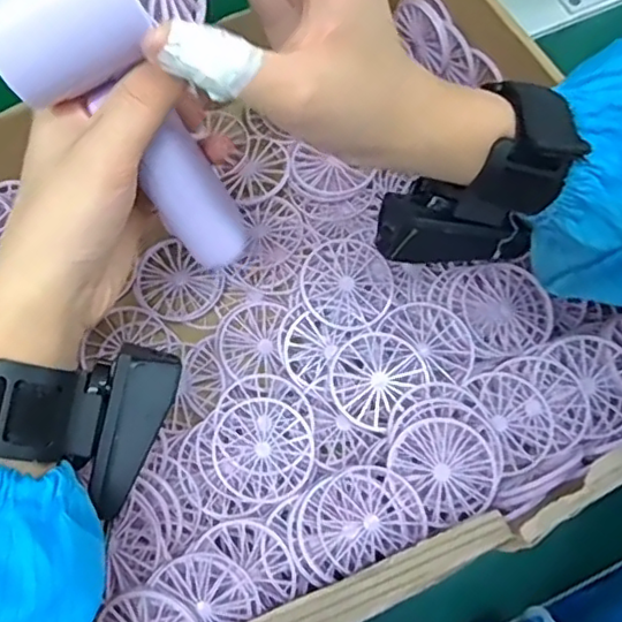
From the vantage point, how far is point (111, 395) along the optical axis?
0.889ft

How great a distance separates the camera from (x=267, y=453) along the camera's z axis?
348mm

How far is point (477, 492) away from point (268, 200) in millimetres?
196

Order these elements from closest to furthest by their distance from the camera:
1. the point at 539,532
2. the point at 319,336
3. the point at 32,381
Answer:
1. the point at 32,381
2. the point at 539,532
3. the point at 319,336

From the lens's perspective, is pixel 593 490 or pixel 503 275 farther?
pixel 503 275

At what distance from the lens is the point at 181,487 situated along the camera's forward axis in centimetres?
34.2

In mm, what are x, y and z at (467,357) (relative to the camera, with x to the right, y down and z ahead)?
(79, 24, 377)

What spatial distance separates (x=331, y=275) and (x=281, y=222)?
0.161 feet

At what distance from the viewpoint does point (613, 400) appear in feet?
1.230

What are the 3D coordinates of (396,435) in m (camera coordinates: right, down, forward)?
(0.040, 0.062, 0.354)

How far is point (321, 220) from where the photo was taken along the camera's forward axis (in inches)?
15.90

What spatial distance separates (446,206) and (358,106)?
88 millimetres

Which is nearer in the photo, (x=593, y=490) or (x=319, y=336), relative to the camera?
(x=593, y=490)

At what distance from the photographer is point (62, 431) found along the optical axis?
26.2cm

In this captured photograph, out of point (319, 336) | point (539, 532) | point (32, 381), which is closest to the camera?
point (32, 381)

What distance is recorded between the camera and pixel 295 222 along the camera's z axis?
404mm

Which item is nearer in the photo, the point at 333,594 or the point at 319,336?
the point at 333,594

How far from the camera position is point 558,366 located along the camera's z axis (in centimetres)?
37.3

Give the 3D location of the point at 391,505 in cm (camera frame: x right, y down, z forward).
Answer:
(3.6, 9.3, 34.3)

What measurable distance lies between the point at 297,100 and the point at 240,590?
0.727ft

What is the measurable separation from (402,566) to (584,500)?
0.081 metres

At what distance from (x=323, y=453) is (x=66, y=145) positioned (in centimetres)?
20.9

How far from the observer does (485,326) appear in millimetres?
386
